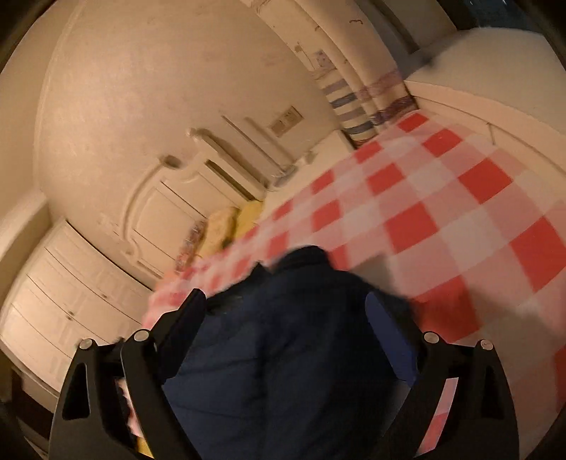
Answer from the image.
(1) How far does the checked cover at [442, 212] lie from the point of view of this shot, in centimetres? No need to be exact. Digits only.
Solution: 20
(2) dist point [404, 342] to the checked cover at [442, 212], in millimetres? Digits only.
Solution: 197
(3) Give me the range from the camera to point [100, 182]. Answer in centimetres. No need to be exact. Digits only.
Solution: 127
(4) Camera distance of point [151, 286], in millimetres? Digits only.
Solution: 2151
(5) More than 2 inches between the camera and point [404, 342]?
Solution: yes
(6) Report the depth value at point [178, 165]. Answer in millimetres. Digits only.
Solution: 1198
